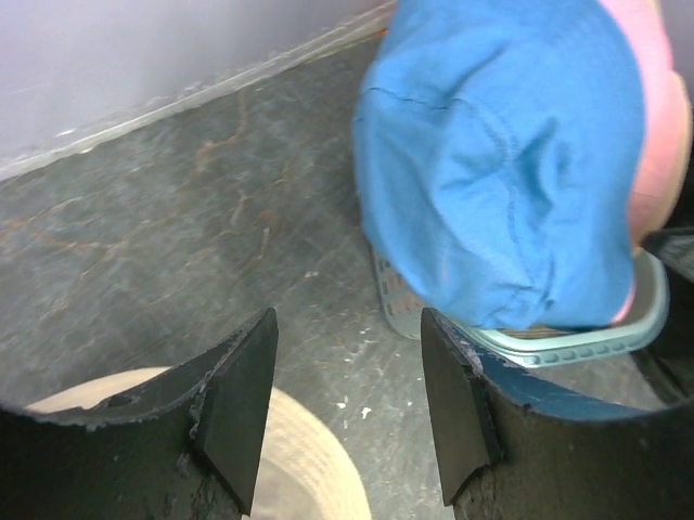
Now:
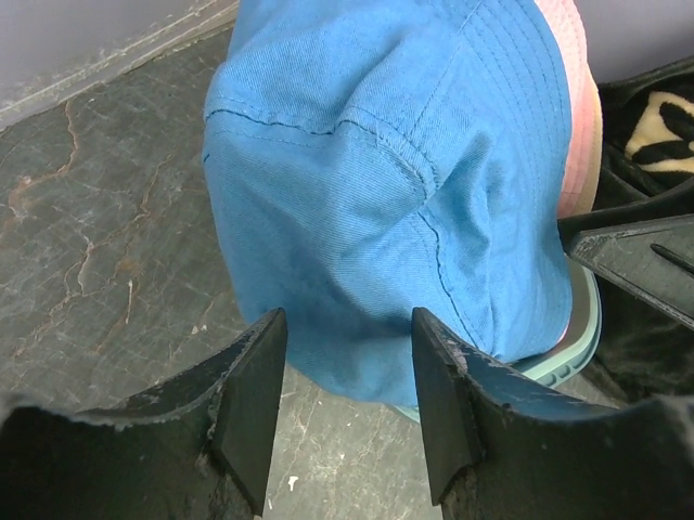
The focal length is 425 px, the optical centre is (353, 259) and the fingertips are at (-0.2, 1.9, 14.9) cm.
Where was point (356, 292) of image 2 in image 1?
[447, 217]
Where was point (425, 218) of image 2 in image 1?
[504, 180]
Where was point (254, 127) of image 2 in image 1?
[395, 101]
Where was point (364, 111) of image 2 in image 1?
[470, 94]
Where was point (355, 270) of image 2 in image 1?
[450, 202]
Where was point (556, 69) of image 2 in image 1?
[634, 81]
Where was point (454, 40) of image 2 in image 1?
[546, 52]
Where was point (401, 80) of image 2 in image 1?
[499, 76]
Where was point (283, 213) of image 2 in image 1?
[406, 156]
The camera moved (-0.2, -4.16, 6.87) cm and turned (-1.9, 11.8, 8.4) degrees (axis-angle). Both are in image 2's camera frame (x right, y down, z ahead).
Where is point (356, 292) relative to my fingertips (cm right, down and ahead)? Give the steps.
Same point in image 1: (447, 217)
Lens distortion: small
Corrected for the turn = (447, 217) rotated by (1.9, -11.8, -8.4) degrees = (350, 197)
Disparity in y = 197 − 292 = -95 px
Pixels from centre = 197 − 259 = -62 px
Depth = (focal length × move down − pixels from centre × move ahead) / disparity = (425 × (-4.16) − (-62) × 6.87) / (-95) = (-1768 − (-425.94)) / (-95) = -1342.06 / (-95) = 14.1 cm
Right of the camera = (x − centre x) × depth / focal length = (356 − 353) × 14.1 / 425 = 0.1 cm
Down from the camera = (y − centre y) × depth / focal length = (292 − 259) × 14.1 / 425 = 1.1 cm
From the fingertips = (right, down, depth) − fingertips = (0.1, 1.1, 14.1) − (-0.2, 1.9, 14.9) = (0.3, -0.8, -0.8) cm
Between the fingers? maybe
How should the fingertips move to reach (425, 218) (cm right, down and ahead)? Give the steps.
Same point in image 1: (504, 180)
Lens distortion: small
Corrected for the turn = (504, 180) rotated by (1.9, -11.8, -8.4) degrees = (399, 155)
Disparity in y = 155 − 218 = -63 px
Pixels from centre = 155 − 259 = -104 px
Depth = (focal length × move down − pixels from centre × move ahead) / disparity = (425 × (-4.16) − (-104) × 6.87) / (-63) = (-1768 − (-714.48)) / (-63) = -1053.52 / (-63) = 16.7 cm
Right of the camera = (x − centre x) × depth / focal length = (425 − 353) × 16.7 / 425 = 2.8 cm
Down from the camera = (y − centre y) × depth / focal length = (218 − 259) × 16.7 / 425 = -1.6 cm
From the fingertips = (right, down, depth) − fingertips = (2.8, -1.6, 16.7) − (-0.2, 1.9, 14.9) = (3.0, -3.5, 1.8) cm
Between the fingers? no
